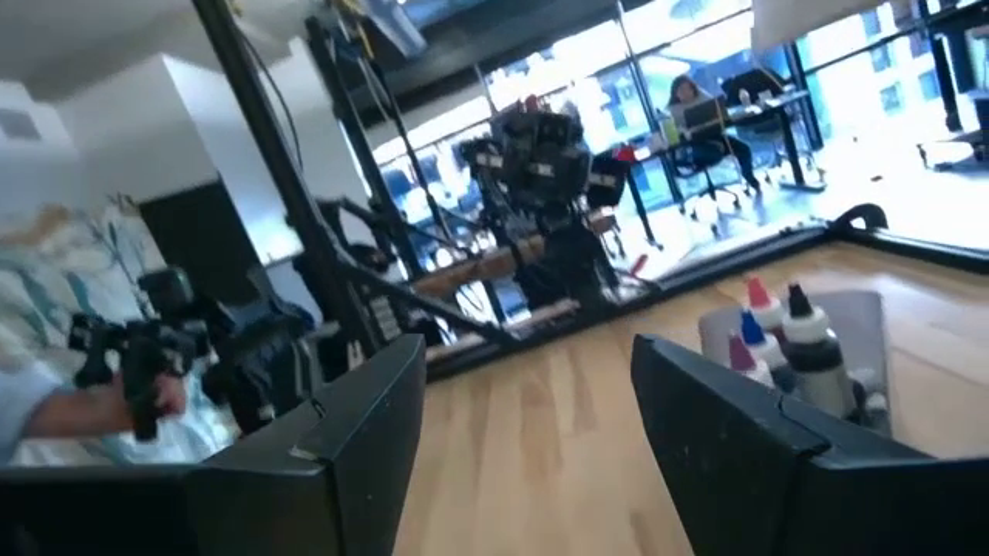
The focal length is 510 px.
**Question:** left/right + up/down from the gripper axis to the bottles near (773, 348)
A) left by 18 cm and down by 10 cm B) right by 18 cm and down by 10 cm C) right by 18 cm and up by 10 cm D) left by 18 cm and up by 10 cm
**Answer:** B)

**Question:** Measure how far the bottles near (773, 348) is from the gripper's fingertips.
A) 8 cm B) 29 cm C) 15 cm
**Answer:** B)

